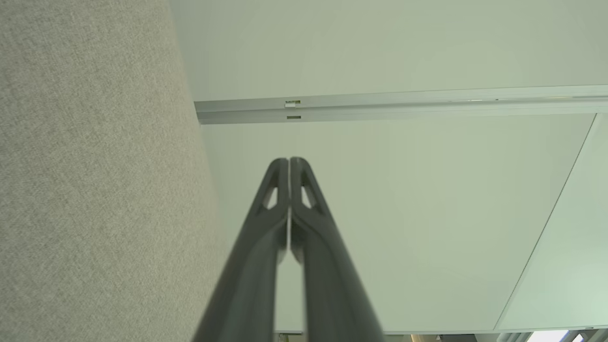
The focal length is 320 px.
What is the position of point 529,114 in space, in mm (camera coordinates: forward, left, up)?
(685, -470, 119)

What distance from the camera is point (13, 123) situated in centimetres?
13.4

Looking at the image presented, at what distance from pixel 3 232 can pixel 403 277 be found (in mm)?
1021

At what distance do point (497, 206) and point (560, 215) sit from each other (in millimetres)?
182

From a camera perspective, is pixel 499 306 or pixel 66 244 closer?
pixel 66 244

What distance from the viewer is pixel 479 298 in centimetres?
107.9

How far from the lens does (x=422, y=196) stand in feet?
2.718

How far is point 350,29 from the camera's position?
57.6cm

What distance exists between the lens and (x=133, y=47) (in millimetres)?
240

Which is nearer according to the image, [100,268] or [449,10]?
[100,268]

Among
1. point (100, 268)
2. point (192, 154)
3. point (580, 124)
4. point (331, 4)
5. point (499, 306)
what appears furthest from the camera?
point (499, 306)

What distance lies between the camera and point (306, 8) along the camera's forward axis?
0.554 metres

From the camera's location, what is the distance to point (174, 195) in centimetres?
31.5

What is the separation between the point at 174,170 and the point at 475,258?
0.934 m

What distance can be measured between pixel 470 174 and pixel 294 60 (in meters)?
0.505

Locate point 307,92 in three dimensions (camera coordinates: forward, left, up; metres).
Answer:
(0.654, -0.008, 0.161)

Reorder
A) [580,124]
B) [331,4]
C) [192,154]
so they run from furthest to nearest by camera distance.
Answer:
[580,124]
[331,4]
[192,154]

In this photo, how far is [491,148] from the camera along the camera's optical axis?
749 millimetres

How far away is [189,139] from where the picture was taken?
1.184ft

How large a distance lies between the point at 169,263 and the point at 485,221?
0.843m

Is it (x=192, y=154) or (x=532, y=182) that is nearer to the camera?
(x=192, y=154)

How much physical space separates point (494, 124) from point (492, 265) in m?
0.487

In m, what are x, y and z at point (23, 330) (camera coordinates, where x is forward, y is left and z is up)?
(0.143, 0.135, -0.078)
